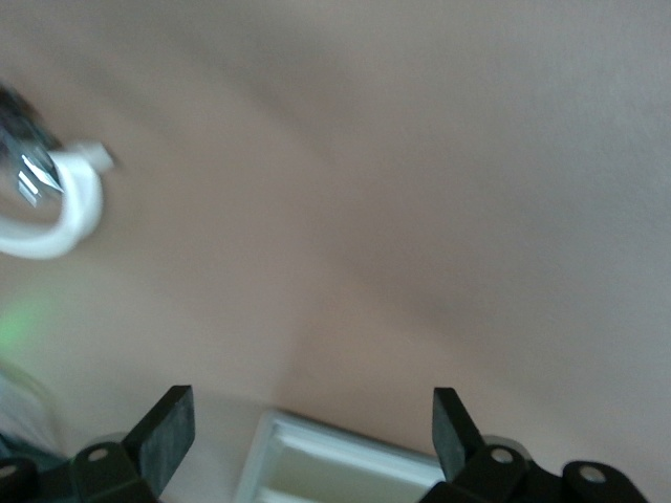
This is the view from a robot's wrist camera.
Question: The cabinet at (x=346, y=473) — depth?
Answer: 482 mm

Question: Which sits further from the lens, point (x=497, y=81) or point (x=279, y=167)?
Answer: Point (x=279, y=167)

Question: How much is the distance from the cabinet at (x=346, y=473) to point (x=634, y=39)?
Answer: 483 mm

